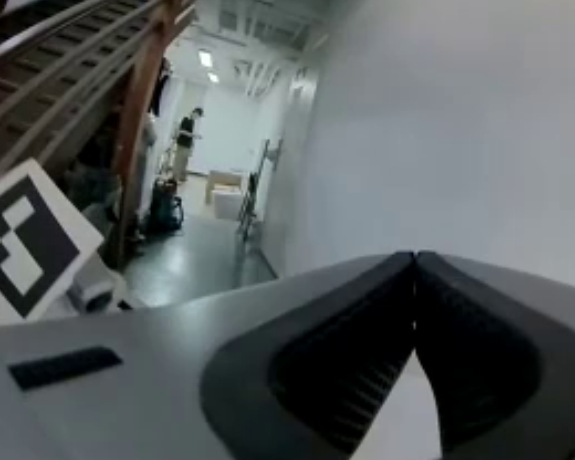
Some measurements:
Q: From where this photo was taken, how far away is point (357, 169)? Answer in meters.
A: 1.44 metres
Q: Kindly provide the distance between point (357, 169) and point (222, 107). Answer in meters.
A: 3.21 metres
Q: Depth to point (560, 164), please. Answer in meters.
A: 0.45 metres
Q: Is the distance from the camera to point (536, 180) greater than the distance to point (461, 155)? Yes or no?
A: no
